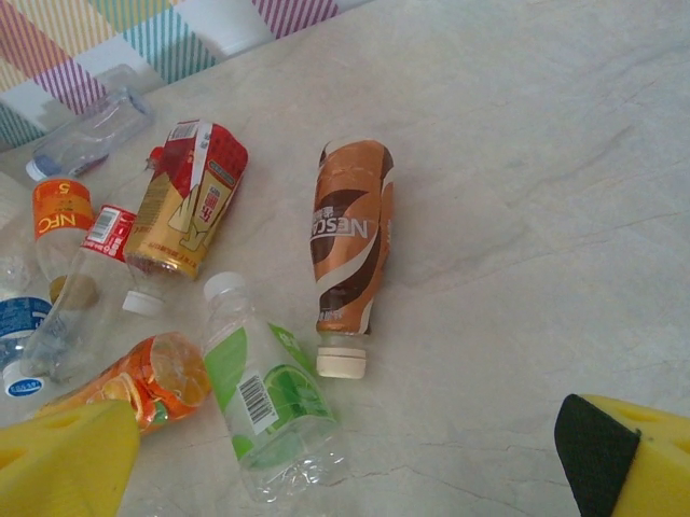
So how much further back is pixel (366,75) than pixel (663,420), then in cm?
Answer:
33.7 cm
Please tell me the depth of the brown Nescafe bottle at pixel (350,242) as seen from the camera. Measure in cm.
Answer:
27.6 cm
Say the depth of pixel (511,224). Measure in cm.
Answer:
28.9 cm
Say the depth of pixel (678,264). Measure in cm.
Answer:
23.8 cm
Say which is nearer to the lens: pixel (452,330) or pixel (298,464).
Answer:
pixel (298,464)
